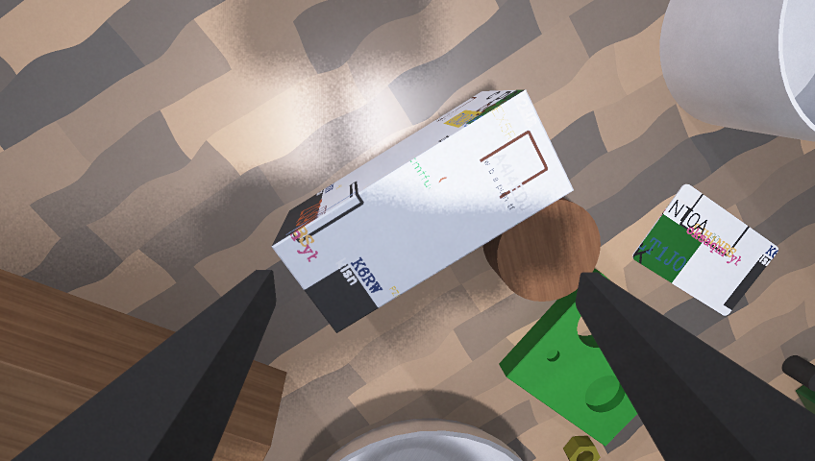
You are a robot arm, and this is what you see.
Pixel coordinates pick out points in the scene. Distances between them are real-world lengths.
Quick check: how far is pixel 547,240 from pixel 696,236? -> 11 centimeters
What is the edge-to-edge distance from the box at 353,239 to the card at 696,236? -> 9 centimeters
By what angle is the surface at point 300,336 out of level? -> 0 deg
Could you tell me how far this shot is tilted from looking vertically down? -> 18 deg
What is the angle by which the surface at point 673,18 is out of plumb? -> 4 deg
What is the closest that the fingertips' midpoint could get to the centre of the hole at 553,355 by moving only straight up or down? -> 13 centimeters
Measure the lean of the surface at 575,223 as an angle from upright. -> 90 deg
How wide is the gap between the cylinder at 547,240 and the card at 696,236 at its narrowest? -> 4 centimeters
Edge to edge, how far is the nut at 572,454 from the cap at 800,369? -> 14 centimeters
